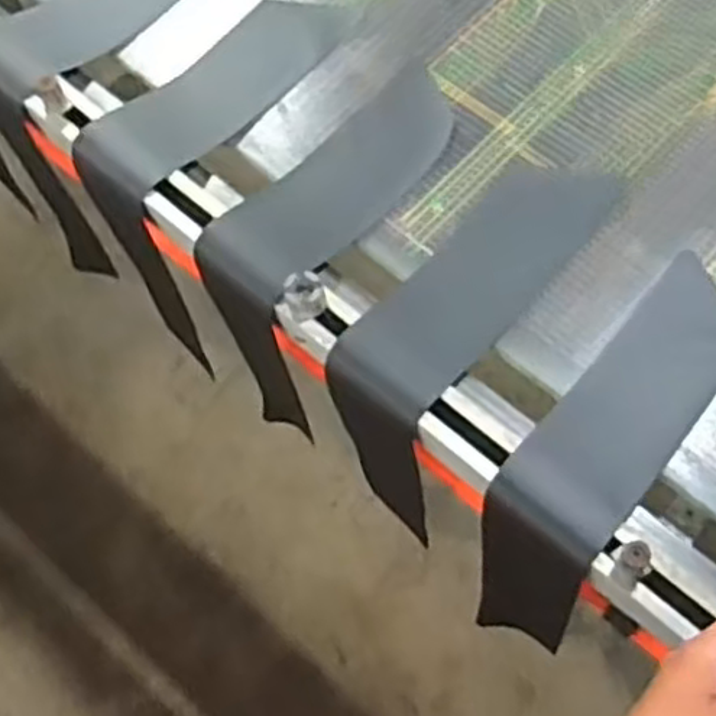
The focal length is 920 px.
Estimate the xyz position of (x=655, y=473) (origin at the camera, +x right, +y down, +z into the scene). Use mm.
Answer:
(279, 108, 831)

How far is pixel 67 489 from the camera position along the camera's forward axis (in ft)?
5.62

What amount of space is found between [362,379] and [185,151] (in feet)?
1.13

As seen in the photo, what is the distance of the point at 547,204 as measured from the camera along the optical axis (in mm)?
967

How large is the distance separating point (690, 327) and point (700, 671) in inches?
17.15

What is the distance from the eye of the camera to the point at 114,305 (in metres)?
1.74

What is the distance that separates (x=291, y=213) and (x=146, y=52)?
27.1cm

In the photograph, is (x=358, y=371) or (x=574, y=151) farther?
(x=574, y=151)

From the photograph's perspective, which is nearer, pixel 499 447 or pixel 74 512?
pixel 499 447

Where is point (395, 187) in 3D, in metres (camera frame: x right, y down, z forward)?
(0.042, -0.177, 0.989)

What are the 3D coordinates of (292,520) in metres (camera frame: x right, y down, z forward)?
(-0.114, 0.289, 1.617)

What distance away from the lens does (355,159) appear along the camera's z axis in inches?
39.83

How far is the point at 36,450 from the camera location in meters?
1.75

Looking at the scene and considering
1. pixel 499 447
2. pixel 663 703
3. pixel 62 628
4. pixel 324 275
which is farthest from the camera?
pixel 62 628

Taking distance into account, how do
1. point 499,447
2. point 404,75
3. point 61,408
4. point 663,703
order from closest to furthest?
point 663,703 < point 499,447 < point 404,75 < point 61,408

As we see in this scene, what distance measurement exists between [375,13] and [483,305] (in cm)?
38.8

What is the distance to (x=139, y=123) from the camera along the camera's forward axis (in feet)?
3.44

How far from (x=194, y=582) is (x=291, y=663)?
0.771 feet

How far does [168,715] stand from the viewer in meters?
1.47

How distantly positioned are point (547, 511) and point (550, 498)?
0.040 ft

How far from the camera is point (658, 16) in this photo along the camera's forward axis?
1.05 metres

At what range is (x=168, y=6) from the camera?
112.2 cm

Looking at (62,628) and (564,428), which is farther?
(62,628)
